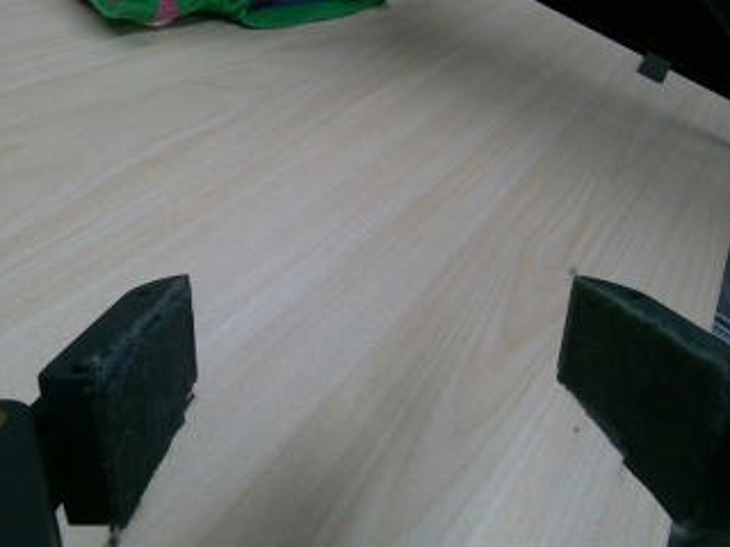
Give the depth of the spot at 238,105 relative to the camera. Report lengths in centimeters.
Looks like 23.3 centimeters.

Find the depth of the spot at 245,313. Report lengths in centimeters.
That's 16.4 centimeters.

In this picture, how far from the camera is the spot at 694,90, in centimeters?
Roughly 39.5 centimeters from the viewpoint.

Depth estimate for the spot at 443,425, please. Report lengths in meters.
The camera is 0.159 meters from the spot at 443,425.

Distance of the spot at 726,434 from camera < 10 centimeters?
yes

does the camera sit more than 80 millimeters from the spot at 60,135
yes

